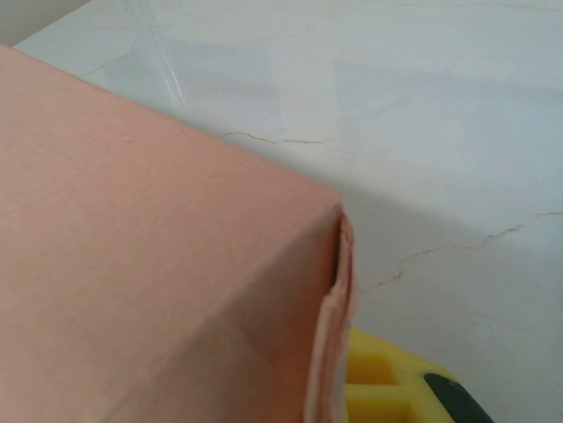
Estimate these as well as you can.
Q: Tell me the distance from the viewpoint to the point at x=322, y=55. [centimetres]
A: 30 cm
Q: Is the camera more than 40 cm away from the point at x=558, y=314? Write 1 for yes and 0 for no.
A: 0
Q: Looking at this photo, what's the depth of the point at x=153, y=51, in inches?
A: 15 in
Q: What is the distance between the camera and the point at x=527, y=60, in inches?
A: 10 in
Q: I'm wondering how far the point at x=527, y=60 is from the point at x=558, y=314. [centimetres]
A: 20 cm
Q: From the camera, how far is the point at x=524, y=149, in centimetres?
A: 20 cm
